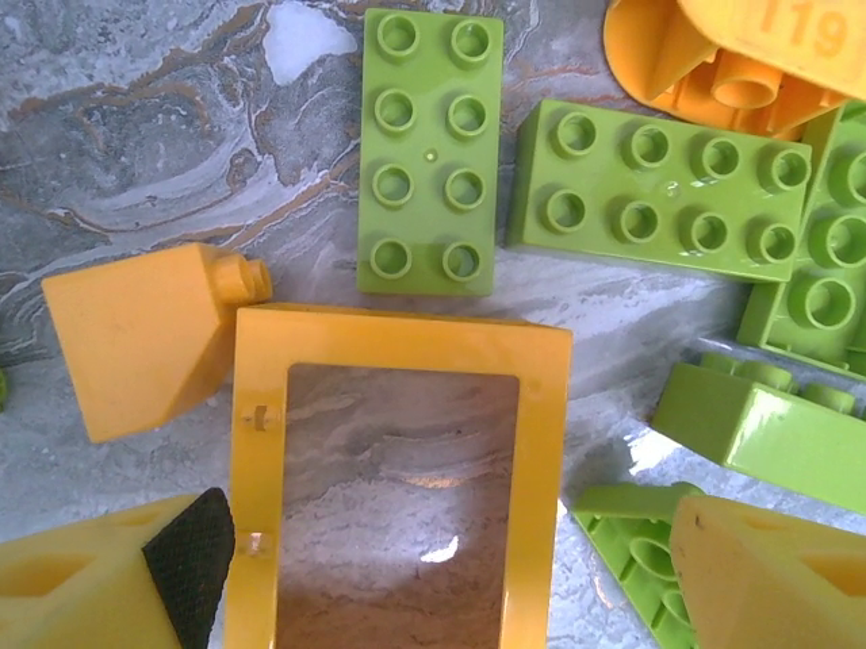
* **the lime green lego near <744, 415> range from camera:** 10.8 centimeters.
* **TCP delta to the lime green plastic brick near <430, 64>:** 0.4 centimeters left, 7.3 centimeters up, 6.3 centimeters forward.
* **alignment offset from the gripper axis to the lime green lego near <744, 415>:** 6.1 centimeters right, 0.8 centimeters up.
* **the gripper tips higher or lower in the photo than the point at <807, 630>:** Higher.
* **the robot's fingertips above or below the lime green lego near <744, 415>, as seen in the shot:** Below.
